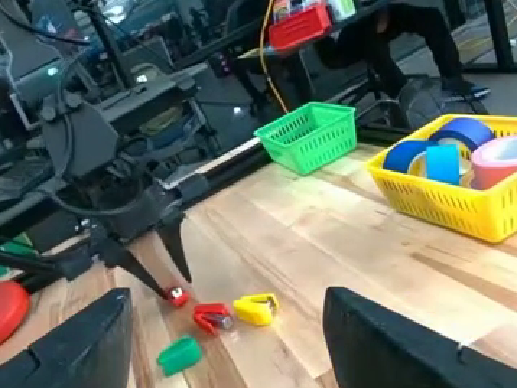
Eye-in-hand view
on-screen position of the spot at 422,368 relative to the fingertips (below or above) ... below
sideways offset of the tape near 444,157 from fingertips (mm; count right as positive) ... +208
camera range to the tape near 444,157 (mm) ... 403
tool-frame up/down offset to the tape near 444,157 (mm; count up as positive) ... -31
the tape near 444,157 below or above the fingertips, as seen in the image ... above
